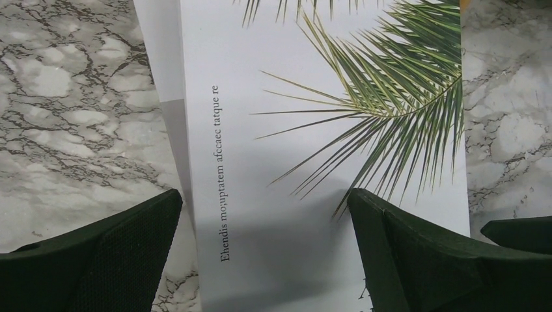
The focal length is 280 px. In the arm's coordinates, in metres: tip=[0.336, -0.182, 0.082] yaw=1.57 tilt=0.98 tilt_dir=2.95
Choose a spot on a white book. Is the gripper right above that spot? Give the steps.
White book: pixel (278, 257)
Going straight down, the gripper lands at: (264, 194)
Error right in the picture ≈ 0.006 m
Error up in the picture ≈ -0.031 m
Picture right, in the arm's axes = (cos(yaw), sin(yaw)) = (cos(1.57), sin(1.57)) = (0.001, 1.000)
Picture up, in the arm's axes = (-sin(yaw), cos(yaw)) = (-1.000, 0.001)
Move = error right × picture right + error up × picture up = 0.006 × (0.001, 1.000) + (-0.031) × (-1.000, 0.001) = (0.031, 0.006) m
New position = tip + move = (0.336, -0.182) + (0.031, 0.006) = (0.367, -0.176) m
Distance to move = √(0.031² + 0.006²) = 0.032 m
Lined up (within 0.02 m)? 0.032 ≥ 0.02, so no
